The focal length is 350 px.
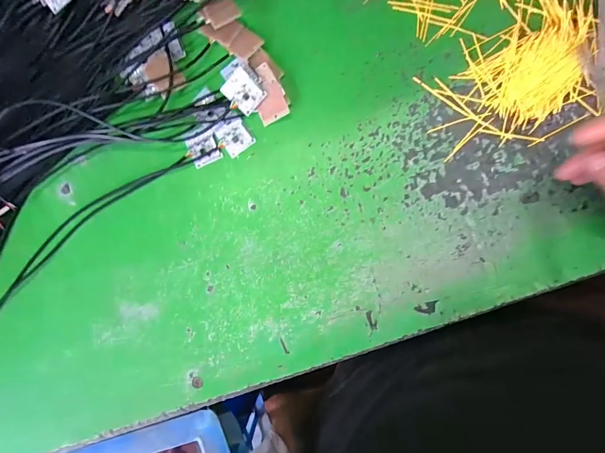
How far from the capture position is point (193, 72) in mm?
306

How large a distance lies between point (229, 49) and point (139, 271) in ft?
0.674

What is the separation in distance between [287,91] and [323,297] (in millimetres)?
177

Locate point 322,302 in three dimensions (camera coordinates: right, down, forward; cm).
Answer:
(1.6, 6.3, 29.3)

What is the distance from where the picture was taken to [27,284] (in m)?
0.312

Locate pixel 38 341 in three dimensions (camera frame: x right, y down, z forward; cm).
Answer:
(-24.0, 10.4, 32.1)

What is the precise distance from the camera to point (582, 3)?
11.32 inches

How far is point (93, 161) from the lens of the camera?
31.0cm

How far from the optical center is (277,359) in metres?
0.294

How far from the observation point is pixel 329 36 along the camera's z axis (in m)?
0.304

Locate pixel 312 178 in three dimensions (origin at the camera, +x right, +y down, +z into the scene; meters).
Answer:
(0.009, -0.040, 0.298)

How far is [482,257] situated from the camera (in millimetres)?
285

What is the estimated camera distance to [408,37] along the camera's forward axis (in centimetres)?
29.9

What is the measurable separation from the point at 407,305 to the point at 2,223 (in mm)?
349

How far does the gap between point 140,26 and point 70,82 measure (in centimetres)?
7.6

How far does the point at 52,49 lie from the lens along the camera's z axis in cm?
29.3

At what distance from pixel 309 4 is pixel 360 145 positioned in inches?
5.12

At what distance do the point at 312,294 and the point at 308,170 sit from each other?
4.10 inches
